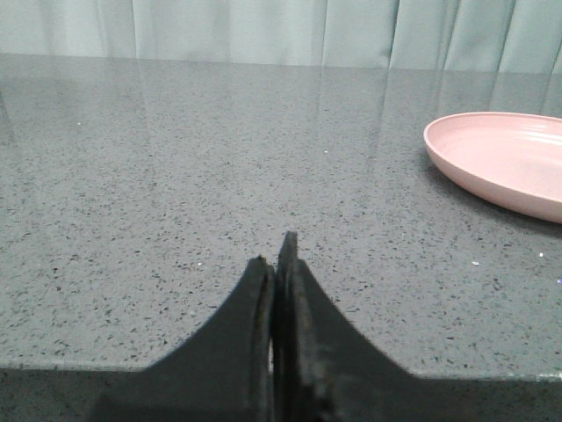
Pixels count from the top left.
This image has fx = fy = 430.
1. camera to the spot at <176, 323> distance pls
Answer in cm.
Roughly 20.3 centimeters.
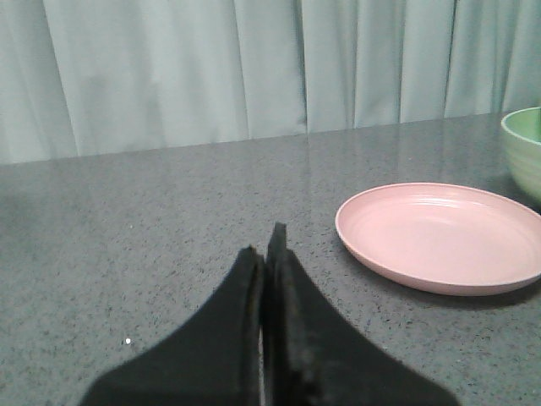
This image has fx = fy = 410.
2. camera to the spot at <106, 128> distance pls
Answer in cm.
Roughly 76.2 centimeters.
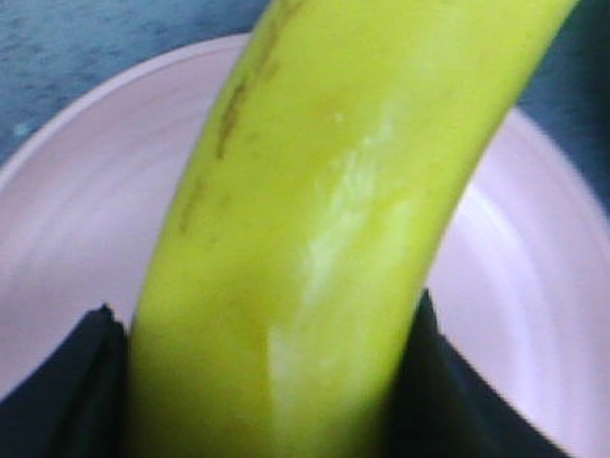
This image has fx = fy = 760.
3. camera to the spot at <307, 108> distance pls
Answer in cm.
Roughly 9.9 centimeters.
